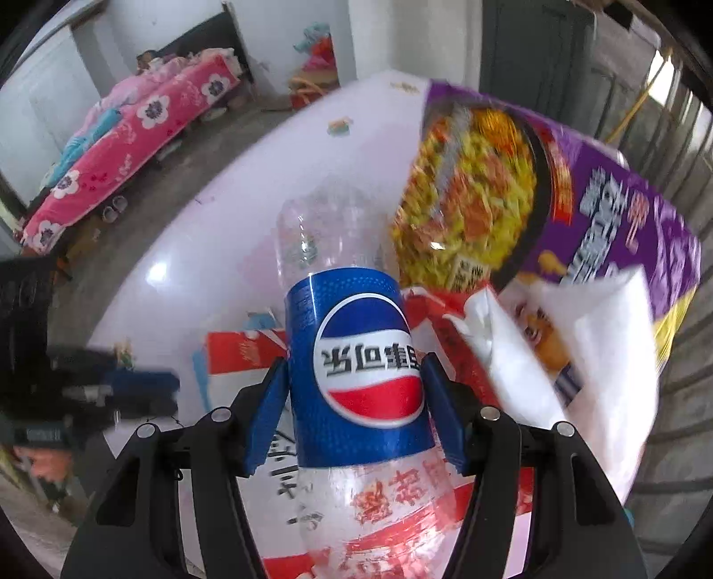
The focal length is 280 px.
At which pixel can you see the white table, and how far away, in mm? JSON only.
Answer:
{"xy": [250, 187], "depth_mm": 293}

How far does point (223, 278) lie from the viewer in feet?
0.765

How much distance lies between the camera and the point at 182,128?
1.382 meters

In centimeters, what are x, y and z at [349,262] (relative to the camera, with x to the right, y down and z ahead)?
(-0.2, -1.3, 11.4)

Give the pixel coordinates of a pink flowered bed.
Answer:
[133, 133]

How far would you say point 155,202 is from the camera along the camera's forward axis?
4.032ft

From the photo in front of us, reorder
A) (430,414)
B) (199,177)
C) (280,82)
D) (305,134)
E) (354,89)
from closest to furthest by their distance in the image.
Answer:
(430,414) < (305,134) < (354,89) < (199,177) < (280,82)

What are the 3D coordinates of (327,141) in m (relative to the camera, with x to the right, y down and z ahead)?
(-0.037, -0.200, 0.322)

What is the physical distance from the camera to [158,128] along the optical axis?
1.229 meters

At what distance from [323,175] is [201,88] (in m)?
1.948

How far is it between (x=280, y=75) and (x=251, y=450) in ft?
7.070

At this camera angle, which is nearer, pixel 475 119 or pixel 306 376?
pixel 306 376

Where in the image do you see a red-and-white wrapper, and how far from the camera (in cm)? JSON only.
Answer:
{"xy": [240, 352], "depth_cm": 14.3}

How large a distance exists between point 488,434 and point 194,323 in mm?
236

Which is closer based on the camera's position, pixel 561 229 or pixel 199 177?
pixel 561 229

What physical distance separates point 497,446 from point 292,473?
14.5 cm

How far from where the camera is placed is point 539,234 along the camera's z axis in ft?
0.431

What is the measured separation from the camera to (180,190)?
122.1 centimetres

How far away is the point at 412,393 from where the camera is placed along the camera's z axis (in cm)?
9.5

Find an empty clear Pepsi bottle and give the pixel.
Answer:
(356, 356)

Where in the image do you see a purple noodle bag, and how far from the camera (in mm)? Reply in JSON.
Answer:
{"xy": [556, 195], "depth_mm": 117}

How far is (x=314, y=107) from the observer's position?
38.9 centimetres
